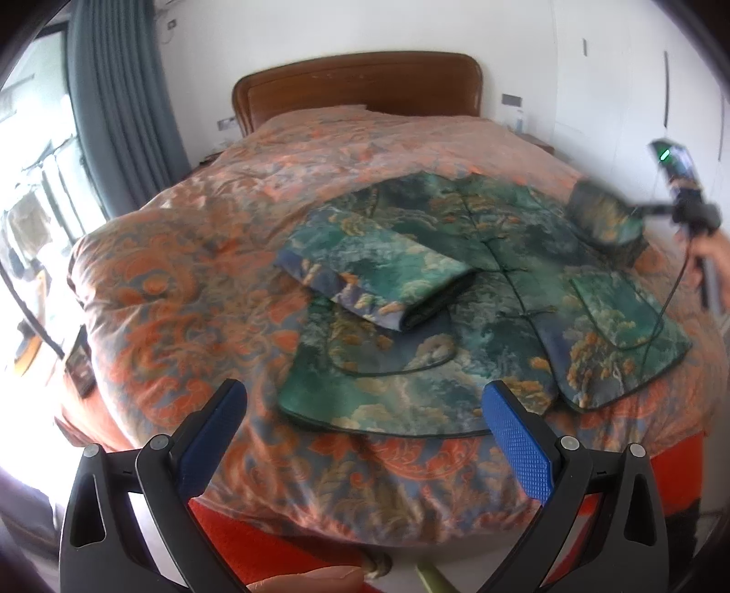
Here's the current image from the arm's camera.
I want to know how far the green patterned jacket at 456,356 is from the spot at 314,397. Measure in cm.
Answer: 16.4
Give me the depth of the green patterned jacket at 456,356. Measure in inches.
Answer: 12.0
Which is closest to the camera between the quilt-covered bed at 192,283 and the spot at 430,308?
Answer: spot at 430,308
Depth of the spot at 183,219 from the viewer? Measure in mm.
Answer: 542
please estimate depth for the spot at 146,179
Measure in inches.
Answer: 62.8
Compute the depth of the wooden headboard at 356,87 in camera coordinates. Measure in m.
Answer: 1.759
